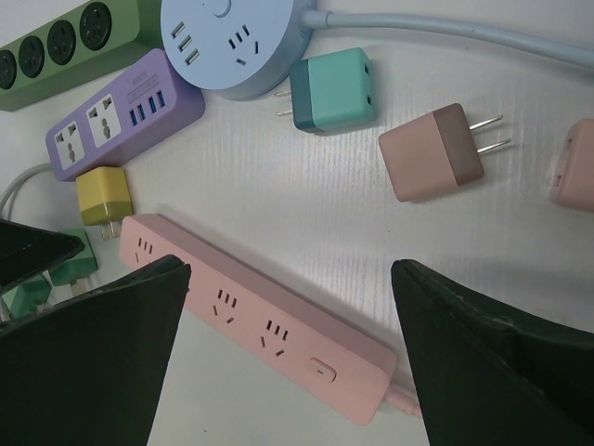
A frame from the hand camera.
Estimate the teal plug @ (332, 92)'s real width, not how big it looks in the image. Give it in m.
0.049 m
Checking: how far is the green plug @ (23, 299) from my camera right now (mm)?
374 mm
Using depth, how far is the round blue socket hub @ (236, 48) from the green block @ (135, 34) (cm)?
9.6 cm
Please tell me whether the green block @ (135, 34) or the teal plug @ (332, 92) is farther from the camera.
the green block
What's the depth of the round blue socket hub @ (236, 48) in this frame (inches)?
9.2 in
